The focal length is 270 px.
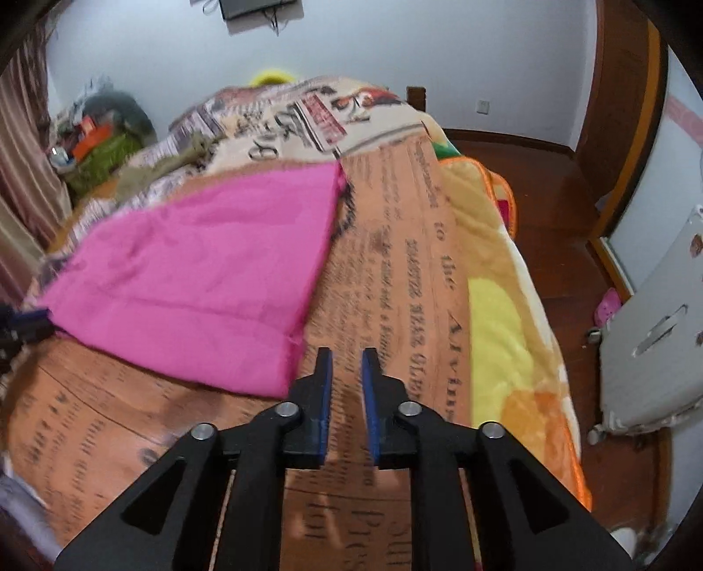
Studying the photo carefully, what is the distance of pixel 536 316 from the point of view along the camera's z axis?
19.8cm

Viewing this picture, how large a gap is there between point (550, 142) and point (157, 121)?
2807mm

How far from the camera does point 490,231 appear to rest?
0.252 metres

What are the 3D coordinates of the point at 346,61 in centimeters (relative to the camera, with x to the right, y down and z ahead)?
(1.4, -125.7, 109.0)

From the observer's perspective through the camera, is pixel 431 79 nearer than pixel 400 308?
No

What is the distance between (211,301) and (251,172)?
0.262 meters

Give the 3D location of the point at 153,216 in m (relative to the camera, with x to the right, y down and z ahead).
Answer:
(-0.228, -0.090, 0.259)

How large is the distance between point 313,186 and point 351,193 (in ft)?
0.172

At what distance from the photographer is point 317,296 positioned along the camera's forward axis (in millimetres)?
206

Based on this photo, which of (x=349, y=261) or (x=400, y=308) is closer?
(x=400, y=308)

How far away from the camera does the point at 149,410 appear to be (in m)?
0.117

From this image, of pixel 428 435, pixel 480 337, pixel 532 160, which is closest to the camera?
pixel 428 435

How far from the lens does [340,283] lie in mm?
217

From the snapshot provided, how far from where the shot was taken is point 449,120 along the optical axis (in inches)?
54.22

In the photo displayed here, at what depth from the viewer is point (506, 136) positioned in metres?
1.400

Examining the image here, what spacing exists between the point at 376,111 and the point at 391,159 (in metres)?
0.157

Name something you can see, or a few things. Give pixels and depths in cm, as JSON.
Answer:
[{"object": "pants", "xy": [198, 272], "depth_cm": 20.5}]

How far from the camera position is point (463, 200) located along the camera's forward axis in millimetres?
270
